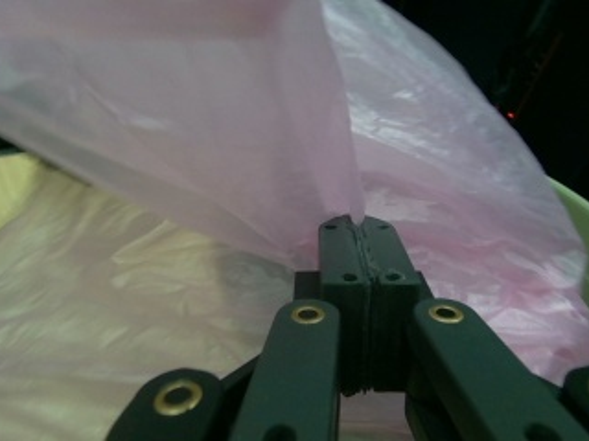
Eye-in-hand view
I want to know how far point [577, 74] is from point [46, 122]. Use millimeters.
1851 millimeters or so.

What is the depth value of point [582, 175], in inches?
It's roughly 55.9 inches from the lens.

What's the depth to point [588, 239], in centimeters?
Approximately 21.6 centimeters.

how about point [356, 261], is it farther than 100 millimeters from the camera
no

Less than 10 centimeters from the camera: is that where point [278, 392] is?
yes

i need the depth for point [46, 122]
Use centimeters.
Close to 14.6 centimeters.

